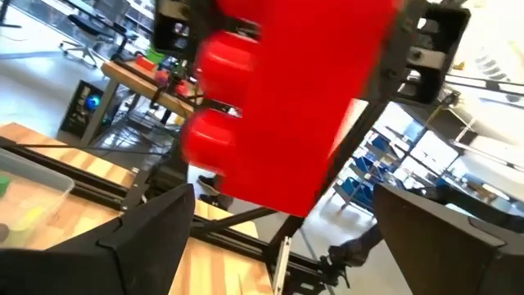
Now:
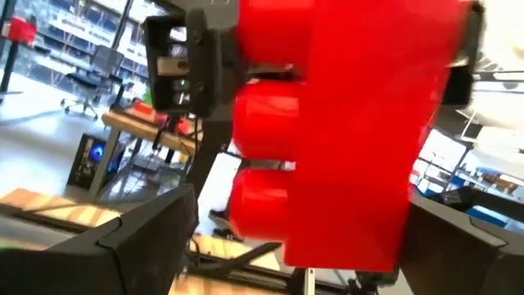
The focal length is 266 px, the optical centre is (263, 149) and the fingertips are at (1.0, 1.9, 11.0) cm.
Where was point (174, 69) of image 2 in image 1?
[177, 13]
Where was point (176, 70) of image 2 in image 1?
[178, 15]
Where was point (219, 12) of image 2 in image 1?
out of view
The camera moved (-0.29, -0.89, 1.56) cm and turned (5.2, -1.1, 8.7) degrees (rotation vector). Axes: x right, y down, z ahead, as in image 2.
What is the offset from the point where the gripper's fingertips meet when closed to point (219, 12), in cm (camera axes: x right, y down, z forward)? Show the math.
In image 1: out of view, so can't triangulate
Depth by eye ≈ 13.2 cm
Right of the camera = (x - centre x) · depth / focal length = (219 - 263) · 13.2 / 266 = -2.2 cm
Down from the camera = (y - centre y) · depth / focal length = (12 - 149) · 13.2 / 266 = -6.8 cm
Offset = (right, down, depth) - fingertips = (-2.2, -6.8, 13.2) - (1.0, 1.9, 11.0) = (-3.2, -8.7, 2.2) cm
Between the fingers? no
